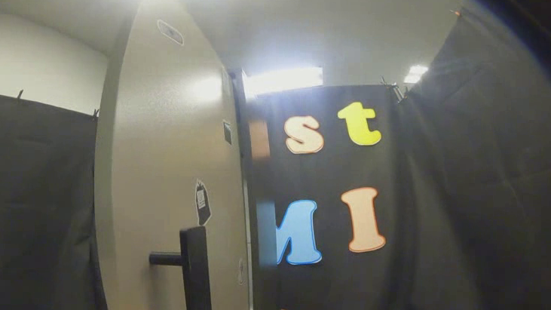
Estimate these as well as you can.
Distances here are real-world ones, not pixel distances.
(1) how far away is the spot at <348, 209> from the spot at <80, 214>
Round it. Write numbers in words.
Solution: one hundred thirty-one centimetres
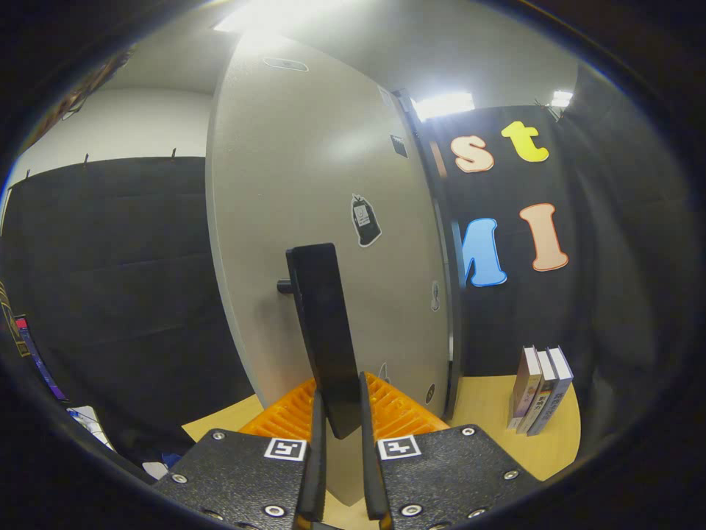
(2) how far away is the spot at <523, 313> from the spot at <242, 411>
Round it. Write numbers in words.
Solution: one hundred twenty centimetres
